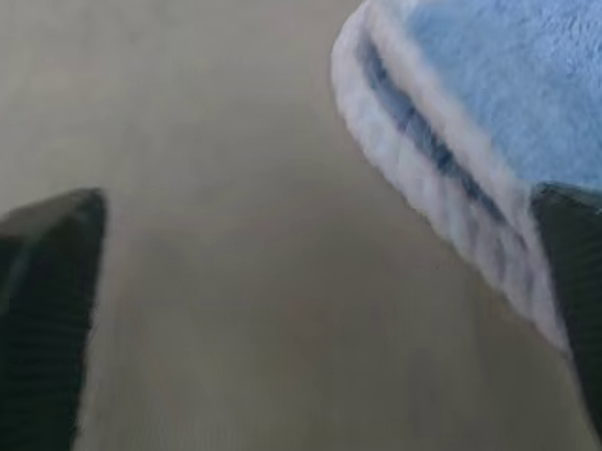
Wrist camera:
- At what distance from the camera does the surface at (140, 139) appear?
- Approximately 0.141 meters.
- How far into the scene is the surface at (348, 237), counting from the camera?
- Approximately 0.132 meters.
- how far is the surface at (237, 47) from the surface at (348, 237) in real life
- Approximately 0.048 meters.
